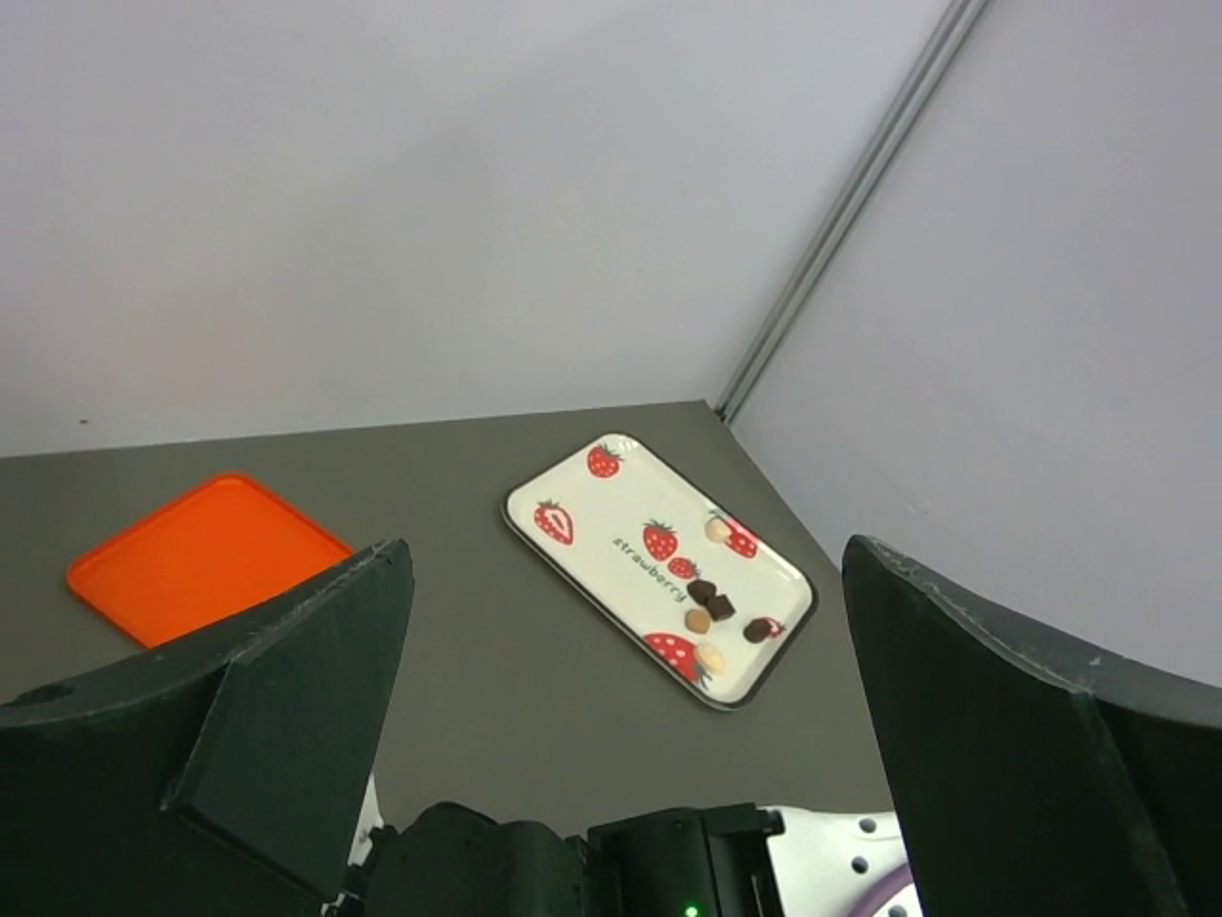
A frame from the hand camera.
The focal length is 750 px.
depth to the white strawberry-print tray near (690, 583):
88.4 cm.
longest side of the white strawberry-print tray near (690, 583):
35.2 cm.
